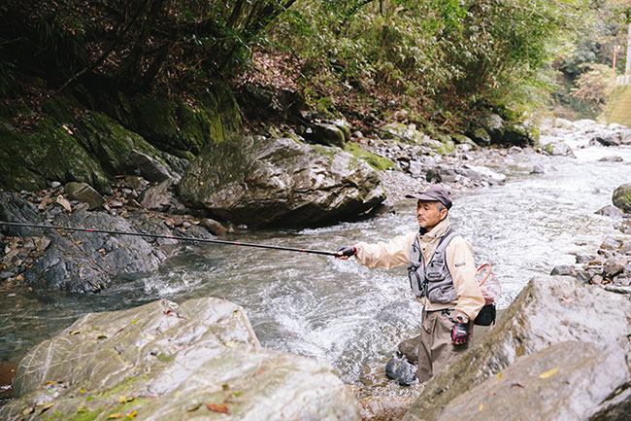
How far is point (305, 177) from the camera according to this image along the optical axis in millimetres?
7809

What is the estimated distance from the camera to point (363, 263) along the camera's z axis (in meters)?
3.46

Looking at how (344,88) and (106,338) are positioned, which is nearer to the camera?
(106,338)

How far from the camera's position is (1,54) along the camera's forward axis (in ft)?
23.9

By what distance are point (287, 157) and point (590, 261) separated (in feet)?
16.5

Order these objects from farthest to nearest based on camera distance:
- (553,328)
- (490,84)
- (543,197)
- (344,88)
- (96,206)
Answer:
(490,84), (344,88), (543,197), (96,206), (553,328)

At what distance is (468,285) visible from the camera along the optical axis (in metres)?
2.93

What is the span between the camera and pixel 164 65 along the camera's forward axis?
366 inches

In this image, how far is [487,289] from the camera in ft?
10.3

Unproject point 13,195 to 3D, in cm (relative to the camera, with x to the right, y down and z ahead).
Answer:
(-410, -20, 598)

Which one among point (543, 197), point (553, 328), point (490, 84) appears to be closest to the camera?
point (553, 328)

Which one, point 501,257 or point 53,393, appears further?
point 501,257

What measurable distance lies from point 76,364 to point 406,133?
47.2 ft

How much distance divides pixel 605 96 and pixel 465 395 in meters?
44.9

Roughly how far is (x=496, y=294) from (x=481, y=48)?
16.3 metres

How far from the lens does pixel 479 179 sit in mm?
12344

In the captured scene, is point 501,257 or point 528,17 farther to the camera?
point 528,17

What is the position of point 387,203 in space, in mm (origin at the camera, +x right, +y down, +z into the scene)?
(1590, -149, 9703)

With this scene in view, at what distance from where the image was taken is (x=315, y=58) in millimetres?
11789

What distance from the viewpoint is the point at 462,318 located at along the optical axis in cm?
294

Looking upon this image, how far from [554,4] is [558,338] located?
19.1 m

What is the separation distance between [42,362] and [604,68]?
44575 millimetres

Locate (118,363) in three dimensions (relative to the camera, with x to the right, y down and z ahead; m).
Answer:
(-1.04, 0.80, 2.33)
